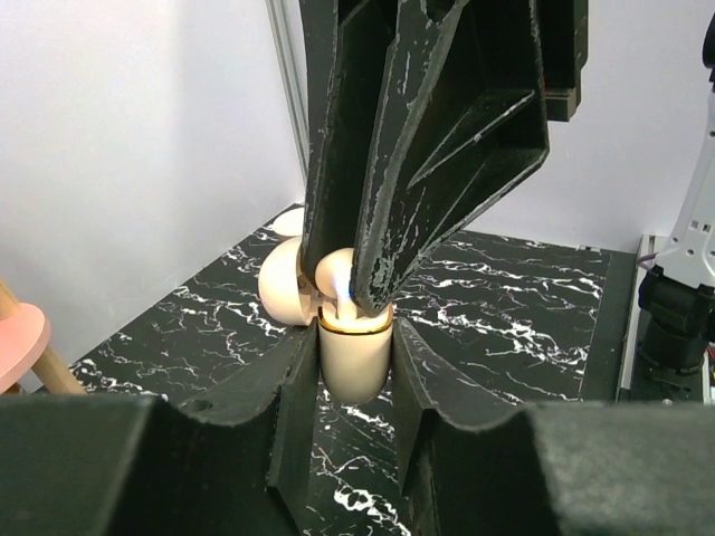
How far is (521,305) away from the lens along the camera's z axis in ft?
2.216

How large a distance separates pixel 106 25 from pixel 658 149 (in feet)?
2.881

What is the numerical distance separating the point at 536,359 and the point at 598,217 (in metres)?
0.372

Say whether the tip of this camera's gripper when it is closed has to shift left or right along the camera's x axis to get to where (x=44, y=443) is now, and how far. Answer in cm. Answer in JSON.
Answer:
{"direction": "left", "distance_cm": 2.1}

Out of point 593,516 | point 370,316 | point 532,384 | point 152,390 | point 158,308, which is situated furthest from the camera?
point 158,308

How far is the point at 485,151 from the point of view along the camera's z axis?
0.142 meters

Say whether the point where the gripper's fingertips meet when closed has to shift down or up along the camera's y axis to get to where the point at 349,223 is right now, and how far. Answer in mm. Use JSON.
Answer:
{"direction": "up", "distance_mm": 35}

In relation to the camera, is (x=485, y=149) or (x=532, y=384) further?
(x=532, y=384)

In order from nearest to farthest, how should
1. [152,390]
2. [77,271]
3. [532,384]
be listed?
[532,384] → [152,390] → [77,271]

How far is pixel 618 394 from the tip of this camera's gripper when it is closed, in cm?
50.3

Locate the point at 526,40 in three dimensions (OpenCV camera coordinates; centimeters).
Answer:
(4.4, -6.1, 11.4)

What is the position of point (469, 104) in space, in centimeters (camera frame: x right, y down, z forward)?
(3.3, -5.0, 12.8)

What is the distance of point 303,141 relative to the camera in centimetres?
103.9

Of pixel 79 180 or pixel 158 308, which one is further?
pixel 158 308

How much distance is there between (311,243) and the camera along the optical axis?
131mm

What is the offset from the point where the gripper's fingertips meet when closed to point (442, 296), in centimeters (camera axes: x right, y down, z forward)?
(14.0, 2.1, 56.8)

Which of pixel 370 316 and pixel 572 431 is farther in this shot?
pixel 370 316

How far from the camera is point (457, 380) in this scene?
3.65 inches

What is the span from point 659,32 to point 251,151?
0.742 meters

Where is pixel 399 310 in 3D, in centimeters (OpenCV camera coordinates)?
(6.5, 6.2, 70.2)

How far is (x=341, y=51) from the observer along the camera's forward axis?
0.119m

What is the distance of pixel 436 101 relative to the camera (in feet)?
0.383

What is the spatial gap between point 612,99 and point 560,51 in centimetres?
69.4

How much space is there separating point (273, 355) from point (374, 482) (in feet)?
1.387

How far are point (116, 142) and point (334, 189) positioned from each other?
694mm

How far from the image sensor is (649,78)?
65.8 cm

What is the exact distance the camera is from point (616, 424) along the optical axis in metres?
0.033
